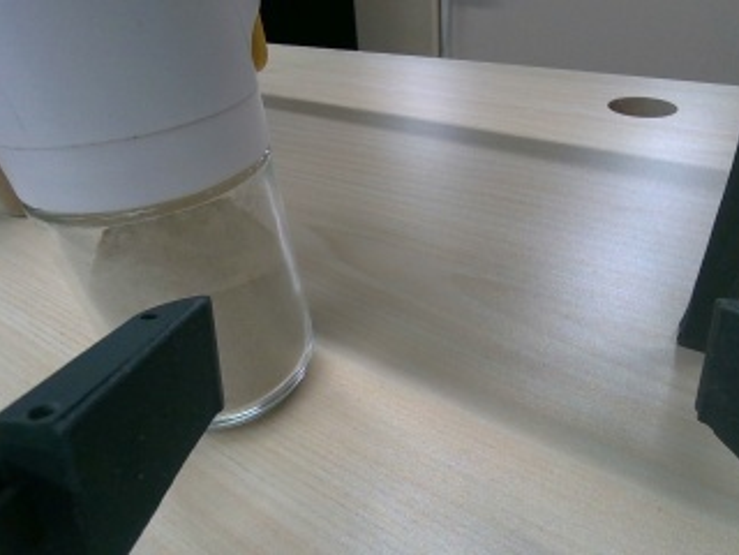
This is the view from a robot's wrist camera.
Operator: Tell me which of the point at (x=631, y=505) and the point at (x=726, y=398) is more distant from the lens.
Robot: the point at (x=631, y=505)
Operator: Give the range difference of the point at (x=407, y=65) relative to the point at (x=578, y=419).
Robot: ~47.1 centimeters
Operator: Let me check the distance from the point at (x=407, y=65) to the point at (x=555, y=412).
Robot: ~57.9 centimeters
Operator: Work out how far the point at (x=578, y=419) is from the point at (x=726, y=398).
Robot: ~12.4 centimeters
Operator: What's the camera's distance to the point at (x=469, y=327)?
Robot: ~25.4 centimeters
Operator: Say the depth of the point at (x=555, y=412).
Robot: ~20.5 centimeters
Operator: depth from camera for the point at (x=680, y=350)
Robot: ~22.4 centimeters
